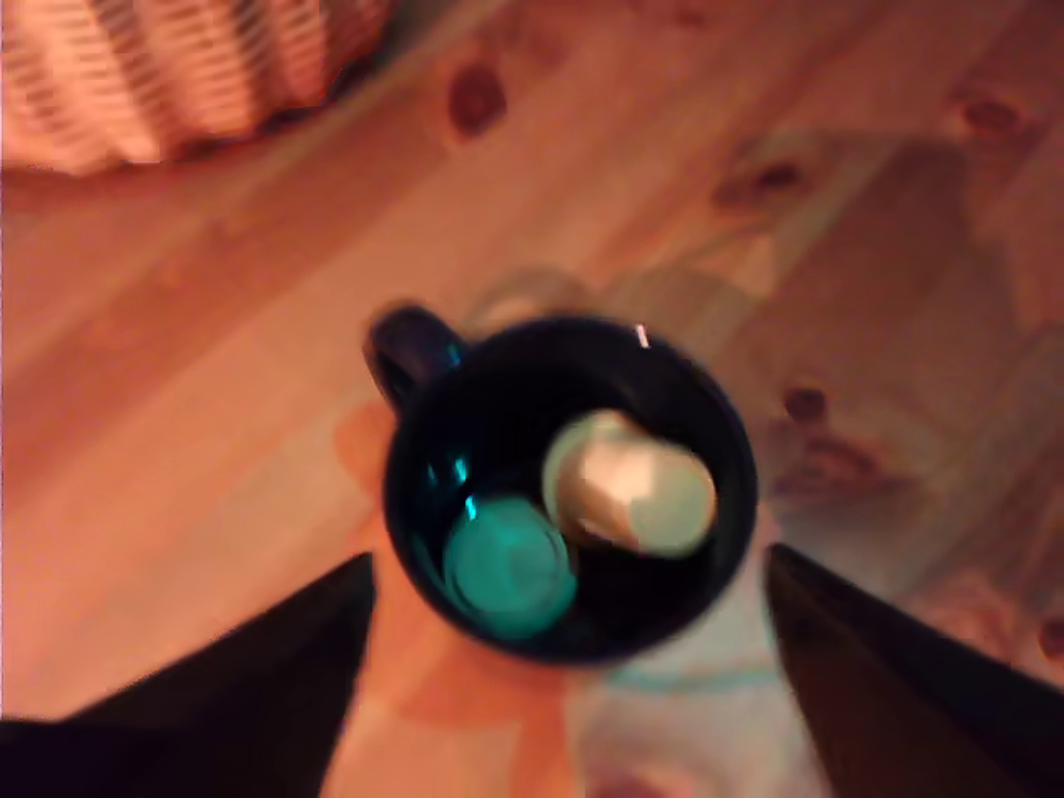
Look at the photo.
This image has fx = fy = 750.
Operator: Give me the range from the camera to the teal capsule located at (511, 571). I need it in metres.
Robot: About 0.202 metres
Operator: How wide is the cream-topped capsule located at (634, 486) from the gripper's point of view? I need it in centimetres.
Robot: About 2.9 centimetres
